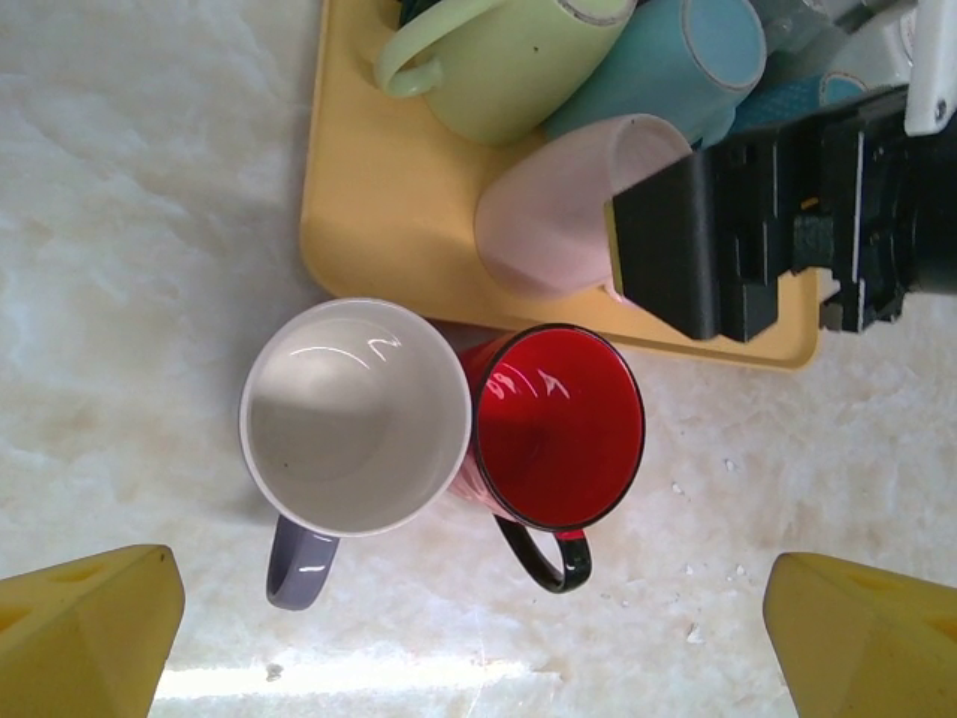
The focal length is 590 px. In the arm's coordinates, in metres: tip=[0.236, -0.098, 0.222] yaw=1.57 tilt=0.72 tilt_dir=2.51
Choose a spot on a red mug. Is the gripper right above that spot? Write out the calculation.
Red mug: pixel (557, 445)
Where the gripper would land: (289, 485)
Offset right in the picture ≈ 0.141 m
Offset up in the picture ≈ 0.015 m
Picture right, in the arm's axes = (cos(yaw), sin(yaw)) = (cos(1.57), sin(1.57)) = (0.001, 1.000)
Picture up, in the arm's axes = (-sin(yaw), cos(yaw)) = (-1.000, 0.001)
Move = offset right × picture right + offset up × picture up = 0.141 × (0.001, 1.000) + 0.015 × (-1.000, 0.001) = (-0.015, 0.141) m
Target = tip + move = (0.236, -0.098) + (-0.015, 0.141) = (0.221, 0.043) m
Length of the move = √((-0.015)² + 0.141²) = 0.142 m
Lined up (within 0.02 m)? 0.142 ≥ 0.02, so no
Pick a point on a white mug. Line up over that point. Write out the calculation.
White mug: pixel (356, 404)
Where the gripper would land: (289, 485)
Offset right in the picture ≈ 0.039 m
Offset up in the picture ≈ 0.035 m
Picture right, in the arm's axes = (cos(yaw), sin(yaw)) = (cos(1.57), sin(1.57)) = (0.001, 1.000)
Picture up, in the arm's axes = (-sin(yaw), cos(yaw)) = (-1.000, 0.001)
Move = offset right × picture right + offset up × picture up = 0.039 × (0.001, 1.000) + 0.035 × (-1.000, 0.001) = (-0.035, 0.039) m
Target = tip + move = (0.236, -0.098) + (-0.035, 0.039) = (0.201, -0.059) m
Length of the move = √((-0.035)² + 0.039²) = 0.052 m
Lined up before the move (within 0.02 m)? 0.052 ≥ 0.02, so no
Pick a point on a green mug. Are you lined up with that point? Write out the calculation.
Green mug: pixel (500, 60)
Where the gripper would land: (289, 485)
Offset right in the picture ≈ 0.083 m
Offset up in the picture ≈ 0.194 m
Picture right, in the arm's axes = (cos(yaw), sin(yaw)) = (cos(1.57), sin(1.57)) = (0.001, 1.000)
Picture up, in the arm's axes = (-sin(yaw), cos(yaw)) = (-1.000, 0.001)
Move = offset right × picture right + offset up × picture up = 0.083 × (0.001, 1.000) + 0.194 × (-1.000, 0.001) = (-0.194, 0.083) m
Target = tip + move = (0.236, -0.098) + (-0.194, 0.083) = (0.042, -0.015) m
Length of the move = √((-0.194)² + 0.083²) = 0.211 m
Lined up (within 0.02 m)? 0.211 ≥ 0.02, so no
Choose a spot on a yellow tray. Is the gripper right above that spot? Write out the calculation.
Yellow tray: pixel (394, 183)
Where the gripper would land: (289, 485)
Offset right in the picture ≈ 0.055 m
Offset up in the picture ≈ 0.154 m
Picture right, in the arm's axes = (cos(yaw), sin(yaw)) = (cos(1.57), sin(1.57)) = (0.001, 1.000)
Picture up, in the arm's axes = (-sin(yaw), cos(yaw)) = (-1.000, 0.001)
Move = offset right × picture right + offset up × picture up = 0.055 × (0.001, 1.000) + 0.154 × (-1.000, 0.001) = (-0.154, 0.055) m
Target = tip + move = (0.236, -0.098) + (-0.154, 0.055) = (0.082, -0.043) m
Length of the move = √((-0.154)² + 0.055²) = 0.164 m
Lined up (within 0.02 m)? 0.164 ≥ 0.02, so no
